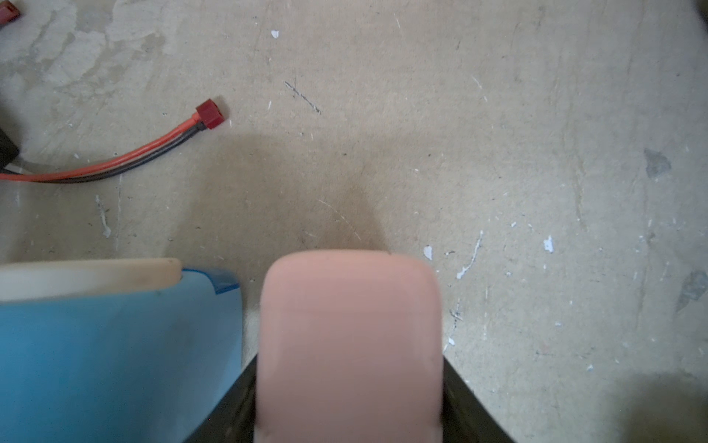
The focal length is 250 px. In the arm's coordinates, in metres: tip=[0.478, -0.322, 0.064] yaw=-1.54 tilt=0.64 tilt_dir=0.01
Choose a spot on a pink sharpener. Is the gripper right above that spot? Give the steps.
Pink sharpener: pixel (350, 326)
Spot straight below the gripper: (351, 357)
Gap right in the picture: about -0.001 m
Gap up in the picture: about 0.019 m
Picture right, in the arm's axes = (cos(yaw), sin(yaw)) = (cos(-1.54), sin(-1.54)) = (0.031, -1.000)
Picture up, in the arm's axes = (-sin(yaw), cos(yaw)) = (1.000, 0.031)
Move = gap right * picture right + gap up * picture up = -0.001 * (0.031, -1.000) + 0.019 * (1.000, 0.031) = (0.019, 0.002) m
Target = tip + move = (0.478, -0.322) + (0.019, 0.002) = (0.497, -0.320) m
Length of the move = sqrt(0.019^2 + 0.002^2) = 0.019 m
Lined up (within 0.02 m)? 0.019 < 0.02, so yes
